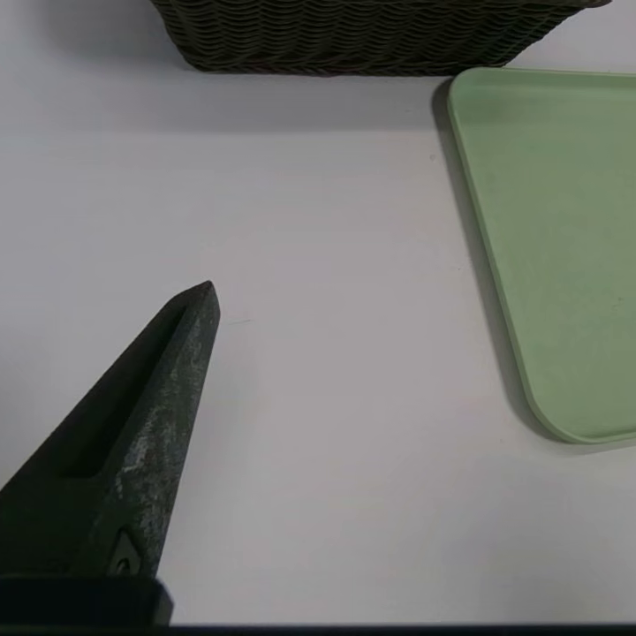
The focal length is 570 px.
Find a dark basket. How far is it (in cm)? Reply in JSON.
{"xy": [237, 36], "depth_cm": 33.1}
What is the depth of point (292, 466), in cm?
27.6
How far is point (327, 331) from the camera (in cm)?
30.9
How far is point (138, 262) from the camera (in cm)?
30.2
